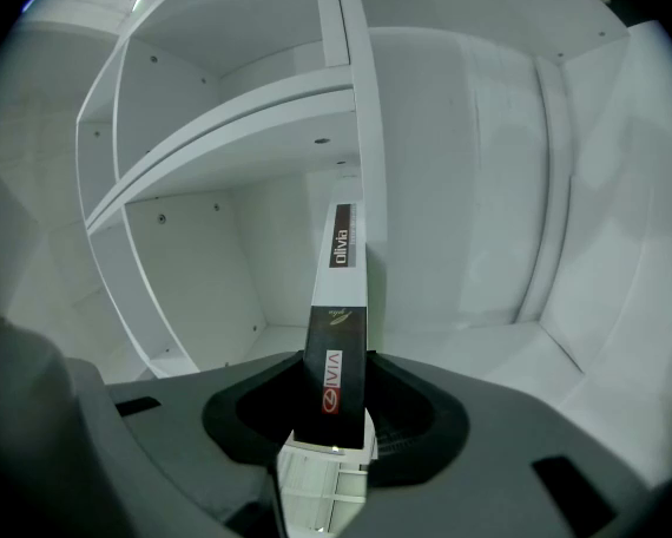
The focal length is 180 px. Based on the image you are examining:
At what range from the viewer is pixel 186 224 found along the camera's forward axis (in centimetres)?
25.4

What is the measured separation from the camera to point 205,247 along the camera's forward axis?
0.987ft

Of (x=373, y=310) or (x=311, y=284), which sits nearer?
(x=373, y=310)

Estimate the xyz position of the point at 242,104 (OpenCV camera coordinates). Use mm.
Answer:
(-66, -113, 87)

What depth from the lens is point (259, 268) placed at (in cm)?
42.7

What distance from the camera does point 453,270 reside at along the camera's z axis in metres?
0.36

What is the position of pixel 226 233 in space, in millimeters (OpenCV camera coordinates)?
(-242, -77, 355)

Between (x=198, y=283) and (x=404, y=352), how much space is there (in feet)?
1.48

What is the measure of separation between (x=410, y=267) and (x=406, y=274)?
0.064 feet

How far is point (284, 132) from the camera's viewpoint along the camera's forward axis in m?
0.11

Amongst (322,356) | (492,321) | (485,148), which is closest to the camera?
(322,356)

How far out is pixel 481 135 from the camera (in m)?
0.23

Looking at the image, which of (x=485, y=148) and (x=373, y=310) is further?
(x=485, y=148)

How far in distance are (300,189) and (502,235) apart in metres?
0.45

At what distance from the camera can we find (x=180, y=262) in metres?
0.25

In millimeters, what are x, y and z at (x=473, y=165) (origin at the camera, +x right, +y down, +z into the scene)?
(269, -199, 263)

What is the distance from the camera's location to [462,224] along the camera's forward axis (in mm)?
315

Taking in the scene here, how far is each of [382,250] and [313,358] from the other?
80mm

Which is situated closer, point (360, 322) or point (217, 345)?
point (360, 322)

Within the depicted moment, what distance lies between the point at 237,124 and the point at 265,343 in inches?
18.34

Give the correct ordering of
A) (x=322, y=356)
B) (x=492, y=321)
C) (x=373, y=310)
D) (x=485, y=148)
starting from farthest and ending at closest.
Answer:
(x=492, y=321) → (x=485, y=148) → (x=373, y=310) → (x=322, y=356)

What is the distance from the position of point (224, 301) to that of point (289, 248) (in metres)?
0.18

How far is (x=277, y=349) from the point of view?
415mm
